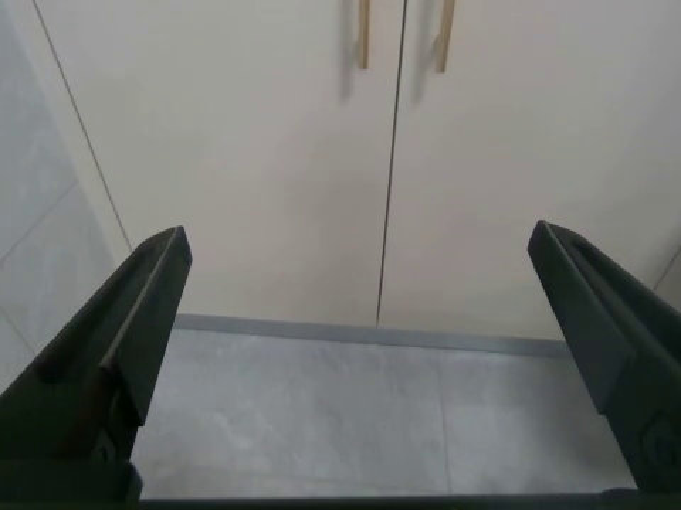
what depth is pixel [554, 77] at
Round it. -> 0.49 m
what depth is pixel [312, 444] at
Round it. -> 0.74 m
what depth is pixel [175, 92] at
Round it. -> 0.53 m
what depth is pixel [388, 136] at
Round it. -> 0.55 m
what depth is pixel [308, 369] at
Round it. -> 0.85 m
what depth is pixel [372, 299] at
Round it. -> 0.74 m
